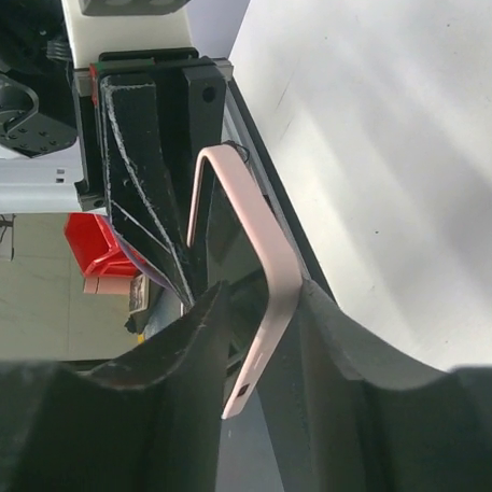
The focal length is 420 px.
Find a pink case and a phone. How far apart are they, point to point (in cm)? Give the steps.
Pink case: pixel (278, 257), depth ≈ 14.2 cm
Phone: pixel (239, 247), depth ≈ 15.9 cm
Difference in the image plane ≈ 1.5 cm
Depth difference = 15.9 - 14.2 = 1.7 cm
Distance = √(difference in the image plane² + depth difference²) = √(1.5² + 1.7²) = 2.3 cm
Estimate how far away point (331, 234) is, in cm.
38.0
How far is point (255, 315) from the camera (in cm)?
15.8
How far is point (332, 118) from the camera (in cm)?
39.4
